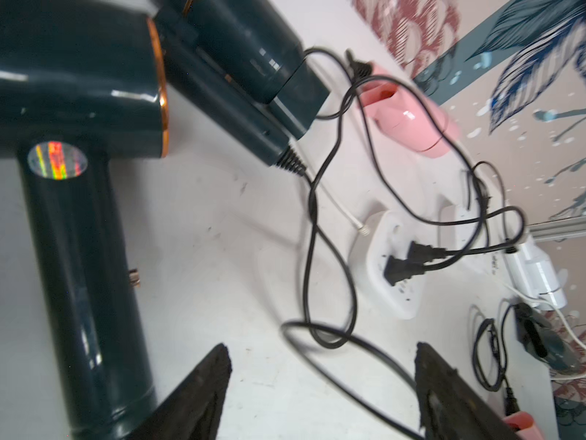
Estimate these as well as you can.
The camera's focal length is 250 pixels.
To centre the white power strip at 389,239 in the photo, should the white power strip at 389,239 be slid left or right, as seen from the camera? left
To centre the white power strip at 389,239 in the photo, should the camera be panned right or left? right
